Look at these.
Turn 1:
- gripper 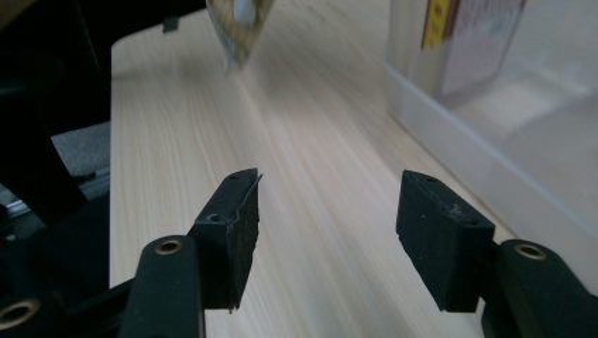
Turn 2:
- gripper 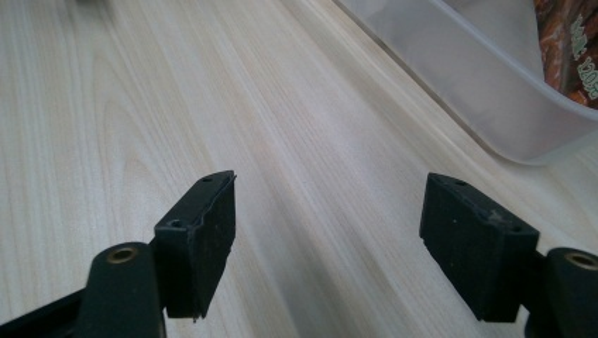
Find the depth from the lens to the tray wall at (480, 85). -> 135 mm.
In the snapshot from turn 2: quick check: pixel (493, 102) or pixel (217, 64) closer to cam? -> Pixel (493, 102).
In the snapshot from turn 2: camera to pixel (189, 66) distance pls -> 187 mm.
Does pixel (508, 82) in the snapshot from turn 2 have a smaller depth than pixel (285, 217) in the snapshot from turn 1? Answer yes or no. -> Yes.
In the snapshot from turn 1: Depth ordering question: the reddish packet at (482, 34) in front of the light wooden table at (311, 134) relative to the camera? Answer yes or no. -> Yes.
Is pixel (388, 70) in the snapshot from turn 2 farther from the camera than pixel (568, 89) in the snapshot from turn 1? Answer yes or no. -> No.
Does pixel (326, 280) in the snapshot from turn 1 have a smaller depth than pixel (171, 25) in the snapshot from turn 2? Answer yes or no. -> Yes.
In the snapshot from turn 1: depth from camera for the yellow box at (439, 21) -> 189 mm.
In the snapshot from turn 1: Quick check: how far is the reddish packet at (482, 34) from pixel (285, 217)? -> 177 mm.
